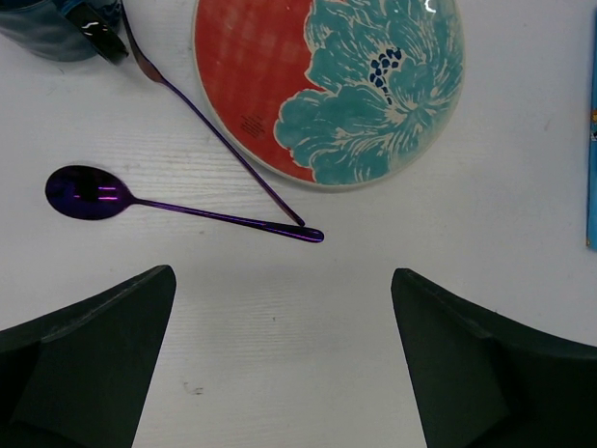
lens-to-teal flower at pixel (330, 81) distance	30 cm
the spot at pixel (410, 39) distance from viewpoint	31 cm
camera-to-spot at pixel (70, 142) distance	28 cm
the spot at pixel (78, 271) depth	28 cm
distance between the teal flower at pixel (330, 81) and the spot at pixel (312, 188)	9 cm
the spot at pixel (501, 66) depth (from camera)	34 cm
greater camera distance (the spot at pixel (46, 352), the spot at pixel (387, 164))	The spot at pixel (387, 164)
the spot at pixel (312, 188) depth (from camera)	31 cm
